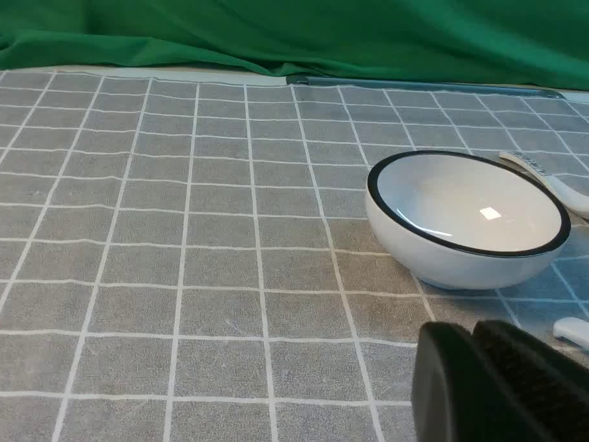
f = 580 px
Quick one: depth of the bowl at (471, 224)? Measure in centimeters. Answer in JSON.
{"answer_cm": 37.5}

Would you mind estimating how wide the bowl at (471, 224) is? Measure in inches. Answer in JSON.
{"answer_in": 4.4}

